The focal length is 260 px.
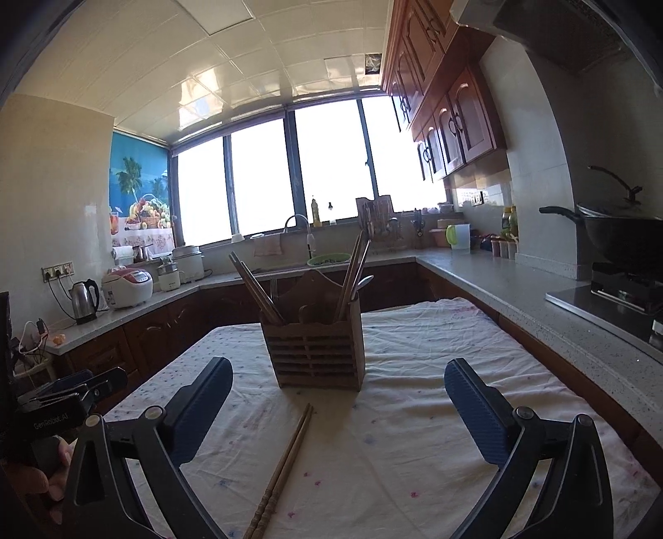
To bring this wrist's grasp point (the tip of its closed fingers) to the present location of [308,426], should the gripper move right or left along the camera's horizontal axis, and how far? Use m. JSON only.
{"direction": "left", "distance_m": 0.039}

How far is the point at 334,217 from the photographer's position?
6.917ft

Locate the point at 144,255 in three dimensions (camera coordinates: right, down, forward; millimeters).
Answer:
(-1538, -234, 1615)

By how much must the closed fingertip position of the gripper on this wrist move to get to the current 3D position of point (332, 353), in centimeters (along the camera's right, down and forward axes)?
(-0.8, 6.5, 23.5)

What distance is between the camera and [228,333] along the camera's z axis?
2.275ft

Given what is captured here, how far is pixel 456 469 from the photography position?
0.185 meters

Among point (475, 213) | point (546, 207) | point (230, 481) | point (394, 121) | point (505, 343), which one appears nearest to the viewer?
point (230, 481)

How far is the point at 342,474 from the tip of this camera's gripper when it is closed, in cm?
18.2

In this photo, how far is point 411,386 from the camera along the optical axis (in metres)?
0.352

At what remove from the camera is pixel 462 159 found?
104.0 centimetres

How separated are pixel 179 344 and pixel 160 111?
187.6cm

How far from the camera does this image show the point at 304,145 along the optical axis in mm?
2036

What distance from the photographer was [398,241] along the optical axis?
177.9cm

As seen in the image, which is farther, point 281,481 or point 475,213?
point 475,213

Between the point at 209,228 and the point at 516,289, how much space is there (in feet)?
8.104

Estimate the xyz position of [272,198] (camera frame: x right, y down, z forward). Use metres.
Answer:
(-0.577, -0.772, 2.155)

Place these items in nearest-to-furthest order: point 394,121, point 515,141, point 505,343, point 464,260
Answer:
point 505,343, point 515,141, point 464,260, point 394,121

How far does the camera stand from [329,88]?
1.782 metres

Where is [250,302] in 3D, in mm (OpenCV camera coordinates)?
(-548, 117, 1552)

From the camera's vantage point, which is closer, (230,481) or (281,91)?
(230,481)

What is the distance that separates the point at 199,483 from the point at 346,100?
100.99 inches

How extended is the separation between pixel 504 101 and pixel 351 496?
1162 millimetres

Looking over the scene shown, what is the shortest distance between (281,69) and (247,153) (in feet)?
3.043

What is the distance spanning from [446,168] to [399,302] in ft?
2.810

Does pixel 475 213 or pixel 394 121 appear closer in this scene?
pixel 475 213

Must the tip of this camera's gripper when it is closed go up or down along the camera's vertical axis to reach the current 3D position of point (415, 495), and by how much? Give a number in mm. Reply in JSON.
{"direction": "down", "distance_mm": 160}

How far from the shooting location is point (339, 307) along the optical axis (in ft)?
1.252
